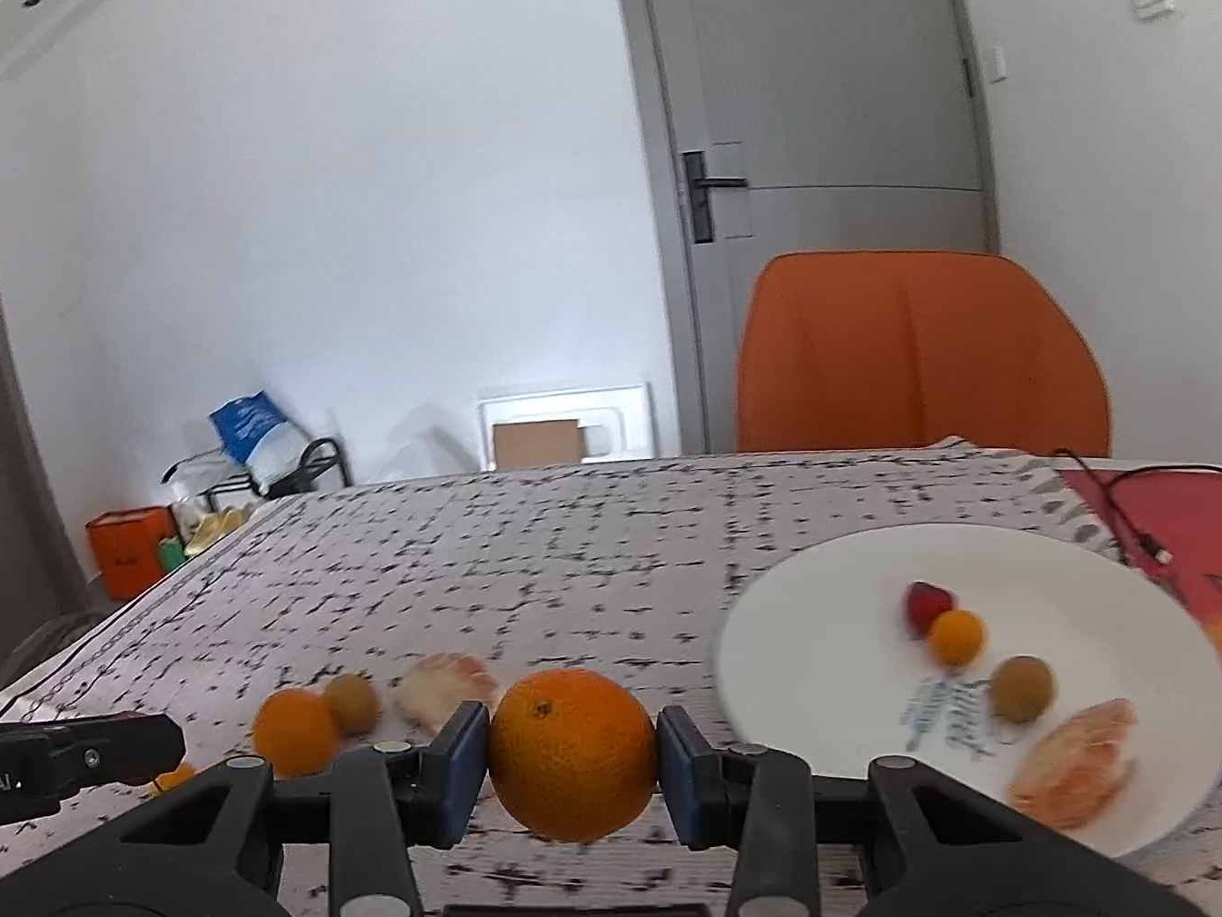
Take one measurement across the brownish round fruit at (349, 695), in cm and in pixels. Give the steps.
Actual size ~ 2.7 cm
Edges: (339, 675), (368, 731)
Size in the image = sqrt((368 - 339)**2 + (731 - 675)**2) = 63 px
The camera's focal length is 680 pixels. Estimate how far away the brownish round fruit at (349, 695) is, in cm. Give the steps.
Distance = focal length * actual size / size in the image = 680 * 2.7 / 63 = 29.1 cm
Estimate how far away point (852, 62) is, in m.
1.22
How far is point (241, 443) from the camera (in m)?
1.78
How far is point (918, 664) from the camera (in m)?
0.26
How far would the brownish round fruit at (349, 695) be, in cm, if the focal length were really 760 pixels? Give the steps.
Distance = focal length * actual size / size in the image = 760 * 2.7 / 63 = 32.6 cm
